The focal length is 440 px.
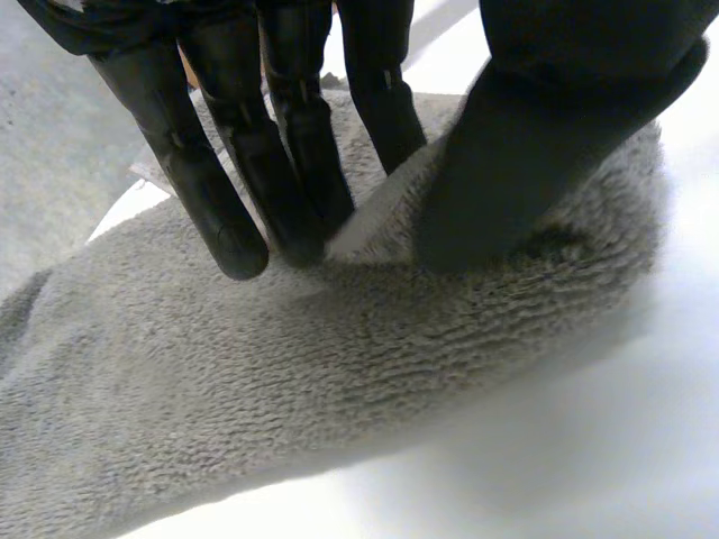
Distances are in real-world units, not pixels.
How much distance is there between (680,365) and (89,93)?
1.178m

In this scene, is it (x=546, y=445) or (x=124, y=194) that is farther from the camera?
(x=124, y=194)

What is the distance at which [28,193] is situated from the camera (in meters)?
0.754

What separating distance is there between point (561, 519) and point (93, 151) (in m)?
1.059

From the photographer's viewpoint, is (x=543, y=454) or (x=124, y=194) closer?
(x=543, y=454)

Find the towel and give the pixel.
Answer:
(336, 359)

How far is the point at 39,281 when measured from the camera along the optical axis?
28.8 centimetres

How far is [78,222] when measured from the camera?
809 mm

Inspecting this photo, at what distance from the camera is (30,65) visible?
876 millimetres

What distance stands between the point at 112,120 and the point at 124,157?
3.96 inches

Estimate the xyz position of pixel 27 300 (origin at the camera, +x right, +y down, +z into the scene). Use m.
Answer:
(-0.216, 0.018, 0.284)

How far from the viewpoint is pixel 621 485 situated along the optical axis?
0.318 feet

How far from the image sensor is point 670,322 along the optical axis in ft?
0.359

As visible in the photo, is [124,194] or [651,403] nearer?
[651,403]

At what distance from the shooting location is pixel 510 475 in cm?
10.9

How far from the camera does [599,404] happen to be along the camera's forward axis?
10.7 cm

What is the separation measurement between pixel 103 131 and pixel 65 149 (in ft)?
0.408

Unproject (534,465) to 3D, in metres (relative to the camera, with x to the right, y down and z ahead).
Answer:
(0.043, 0.047, 0.107)
